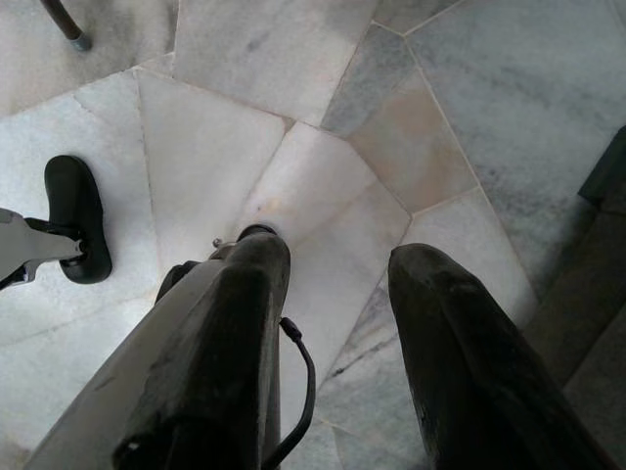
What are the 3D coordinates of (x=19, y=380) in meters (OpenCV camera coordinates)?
(-0.488, 0.250, 0.658)

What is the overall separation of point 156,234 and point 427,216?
439 millimetres

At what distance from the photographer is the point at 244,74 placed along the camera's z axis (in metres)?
0.595

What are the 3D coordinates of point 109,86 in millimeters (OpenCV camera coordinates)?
(-305, -220, 593)

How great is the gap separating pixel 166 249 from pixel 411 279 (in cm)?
60.4

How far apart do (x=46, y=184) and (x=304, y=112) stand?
0.407 metres

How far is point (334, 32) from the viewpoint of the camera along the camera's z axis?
0.587 metres

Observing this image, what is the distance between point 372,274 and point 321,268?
3.33 inches

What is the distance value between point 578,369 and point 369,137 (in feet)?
1.360

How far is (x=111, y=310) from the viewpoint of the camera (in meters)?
0.642

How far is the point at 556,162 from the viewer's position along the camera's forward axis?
0.629 meters

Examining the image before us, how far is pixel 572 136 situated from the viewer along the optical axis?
0.620 m

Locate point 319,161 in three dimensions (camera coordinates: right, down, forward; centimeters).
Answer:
(1.5, -11.1, 62.2)

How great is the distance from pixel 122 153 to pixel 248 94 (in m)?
0.217

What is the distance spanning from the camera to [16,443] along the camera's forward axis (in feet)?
2.216

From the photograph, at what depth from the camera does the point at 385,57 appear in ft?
1.952

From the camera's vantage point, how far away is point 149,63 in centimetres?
58.8

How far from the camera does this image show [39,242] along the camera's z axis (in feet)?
1.611
